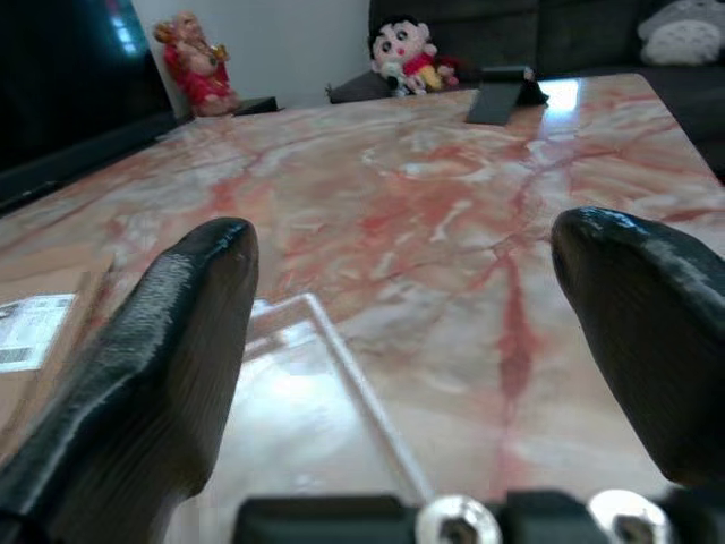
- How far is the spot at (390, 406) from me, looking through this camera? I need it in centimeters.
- About 23.4 cm
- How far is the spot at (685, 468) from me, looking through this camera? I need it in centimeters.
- About 6.6 cm
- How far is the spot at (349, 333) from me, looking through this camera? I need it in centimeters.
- About 28.9 cm
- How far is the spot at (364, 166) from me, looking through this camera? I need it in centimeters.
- About 56.0 cm
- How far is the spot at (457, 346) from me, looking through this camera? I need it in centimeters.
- About 26.2 cm
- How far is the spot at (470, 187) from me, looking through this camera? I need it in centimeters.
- About 44.6 cm
